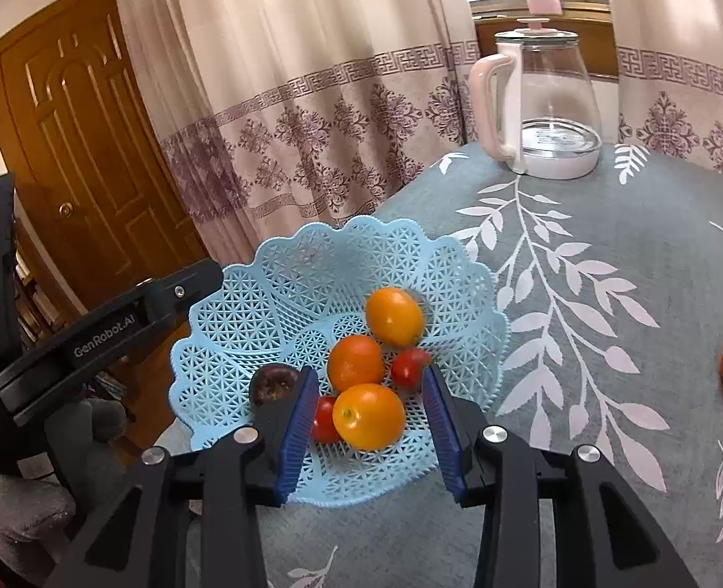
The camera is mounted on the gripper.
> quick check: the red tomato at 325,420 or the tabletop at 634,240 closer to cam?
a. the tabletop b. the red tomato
b
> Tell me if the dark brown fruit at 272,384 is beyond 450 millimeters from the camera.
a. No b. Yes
a
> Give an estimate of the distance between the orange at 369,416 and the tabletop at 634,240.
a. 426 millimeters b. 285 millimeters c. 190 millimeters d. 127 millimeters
b
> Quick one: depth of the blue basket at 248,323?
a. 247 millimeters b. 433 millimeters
a
